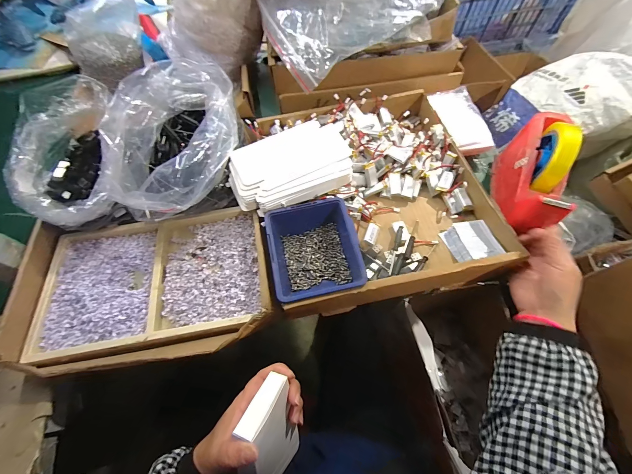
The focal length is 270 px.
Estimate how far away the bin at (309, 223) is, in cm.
40.4
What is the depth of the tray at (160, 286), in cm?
40.6
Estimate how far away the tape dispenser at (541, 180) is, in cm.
40.7
